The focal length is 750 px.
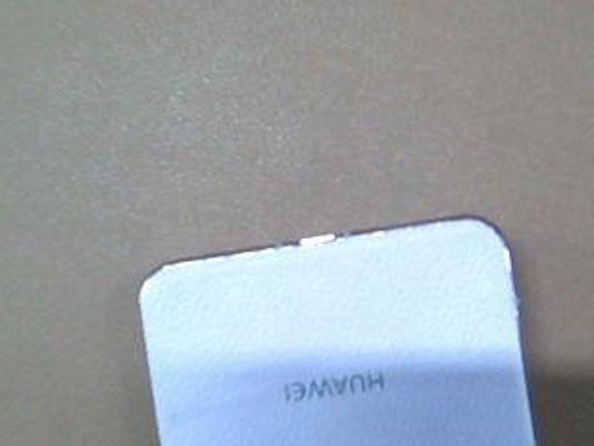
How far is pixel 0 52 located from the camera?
0.180 meters

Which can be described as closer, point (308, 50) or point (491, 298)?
point (491, 298)

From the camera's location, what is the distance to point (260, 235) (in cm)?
16.7

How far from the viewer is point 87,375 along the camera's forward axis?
0.170m

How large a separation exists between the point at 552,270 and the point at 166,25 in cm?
10.1

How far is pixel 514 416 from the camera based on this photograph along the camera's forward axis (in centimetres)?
13.2

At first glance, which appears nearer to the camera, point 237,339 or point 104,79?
point 237,339

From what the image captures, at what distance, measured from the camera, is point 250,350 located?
141 mm

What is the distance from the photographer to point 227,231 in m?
0.168

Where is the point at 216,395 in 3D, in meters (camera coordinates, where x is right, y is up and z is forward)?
(-0.015, -0.032, 0.142)

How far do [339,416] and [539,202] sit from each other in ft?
0.209

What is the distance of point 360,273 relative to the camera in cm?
13.9

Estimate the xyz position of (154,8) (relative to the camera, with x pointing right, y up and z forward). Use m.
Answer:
(-0.031, 0.048, 0.175)

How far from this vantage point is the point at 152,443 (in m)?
0.167

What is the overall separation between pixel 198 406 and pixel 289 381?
1.8cm

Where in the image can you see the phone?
(348, 445)

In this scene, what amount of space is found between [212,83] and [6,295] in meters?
0.065

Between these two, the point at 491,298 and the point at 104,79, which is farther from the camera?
the point at 104,79
